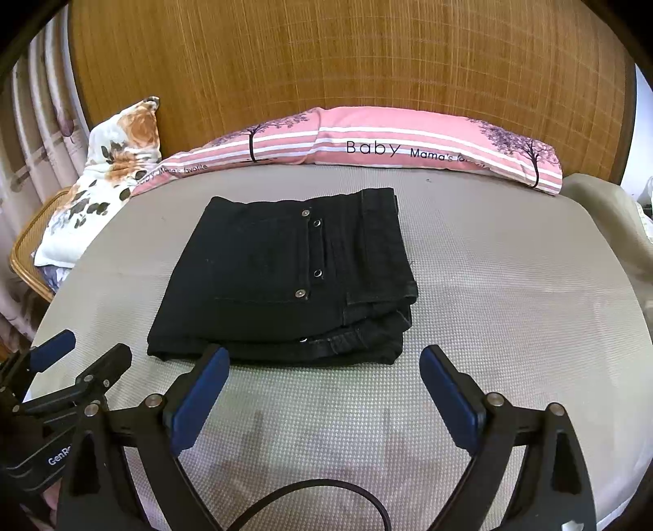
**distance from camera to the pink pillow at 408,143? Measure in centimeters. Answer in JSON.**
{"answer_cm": 38}

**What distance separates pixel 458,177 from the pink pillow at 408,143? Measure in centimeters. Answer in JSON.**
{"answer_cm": 12}

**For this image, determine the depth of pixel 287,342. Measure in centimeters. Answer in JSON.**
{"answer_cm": 20}

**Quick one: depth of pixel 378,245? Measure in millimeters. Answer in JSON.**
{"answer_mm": 229}

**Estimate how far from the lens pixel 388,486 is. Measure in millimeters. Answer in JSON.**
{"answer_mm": 135}

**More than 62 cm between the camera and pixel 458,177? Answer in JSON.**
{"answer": false}

